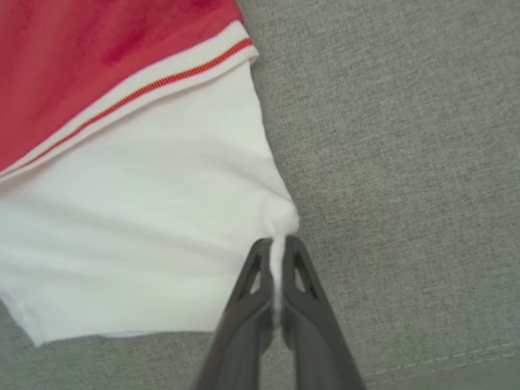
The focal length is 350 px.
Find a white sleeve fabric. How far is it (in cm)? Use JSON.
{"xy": [104, 242], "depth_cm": 14.1}
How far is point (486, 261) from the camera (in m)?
0.13
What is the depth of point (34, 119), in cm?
15.1
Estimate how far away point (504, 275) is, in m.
0.13
